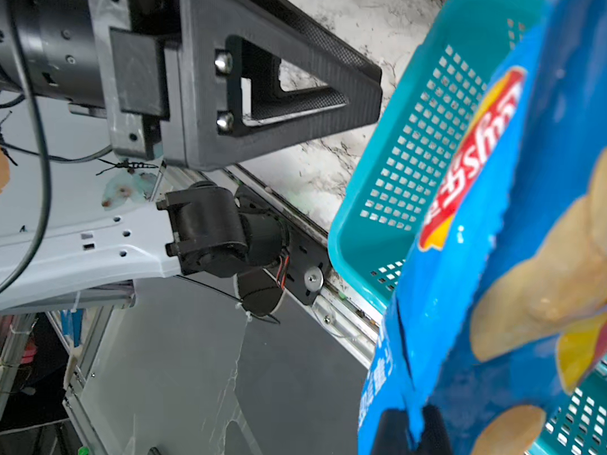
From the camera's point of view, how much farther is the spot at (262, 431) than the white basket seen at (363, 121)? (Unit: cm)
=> I don't see a white basket.
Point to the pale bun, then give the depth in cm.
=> This photo doesn't show any pale bun.
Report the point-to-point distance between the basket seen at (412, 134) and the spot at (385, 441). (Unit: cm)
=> Approximately 29.9 centimetres.
